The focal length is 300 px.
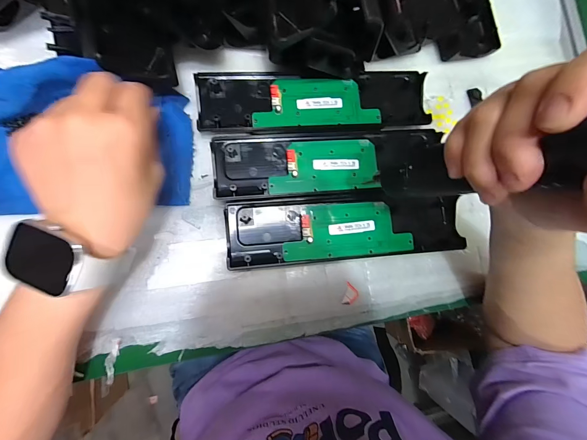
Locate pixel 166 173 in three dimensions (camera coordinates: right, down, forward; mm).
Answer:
(-125, -45, 290)

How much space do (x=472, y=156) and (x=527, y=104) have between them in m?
0.030

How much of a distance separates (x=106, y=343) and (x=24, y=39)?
314 mm

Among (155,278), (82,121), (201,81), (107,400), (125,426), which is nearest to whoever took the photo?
(82,121)

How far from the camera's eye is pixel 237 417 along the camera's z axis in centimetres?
30.3

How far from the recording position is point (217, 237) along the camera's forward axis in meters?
0.299

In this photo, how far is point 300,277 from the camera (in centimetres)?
30.4

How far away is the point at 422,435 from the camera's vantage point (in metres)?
0.248

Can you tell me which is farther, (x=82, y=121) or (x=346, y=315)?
(x=346, y=315)

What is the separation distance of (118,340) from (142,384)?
99.0cm

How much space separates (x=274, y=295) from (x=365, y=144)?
7.37 inches

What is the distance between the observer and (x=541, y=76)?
4.82 inches

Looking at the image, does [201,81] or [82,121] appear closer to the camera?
[82,121]

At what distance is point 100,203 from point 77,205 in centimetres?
1.2

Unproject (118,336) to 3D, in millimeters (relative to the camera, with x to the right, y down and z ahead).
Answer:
(-167, 111, 283)

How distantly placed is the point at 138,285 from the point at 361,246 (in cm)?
22.0

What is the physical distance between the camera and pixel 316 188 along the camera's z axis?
30.9 cm

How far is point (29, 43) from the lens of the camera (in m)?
0.300

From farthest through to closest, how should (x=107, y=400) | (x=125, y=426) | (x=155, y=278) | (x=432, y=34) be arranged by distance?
(x=125, y=426)
(x=107, y=400)
(x=432, y=34)
(x=155, y=278)

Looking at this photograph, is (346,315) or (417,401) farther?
(417,401)

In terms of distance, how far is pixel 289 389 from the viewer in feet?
1.067

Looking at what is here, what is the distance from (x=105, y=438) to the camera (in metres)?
0.950

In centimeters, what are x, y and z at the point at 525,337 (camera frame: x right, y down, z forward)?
(21.7, 11.0, 27.7)
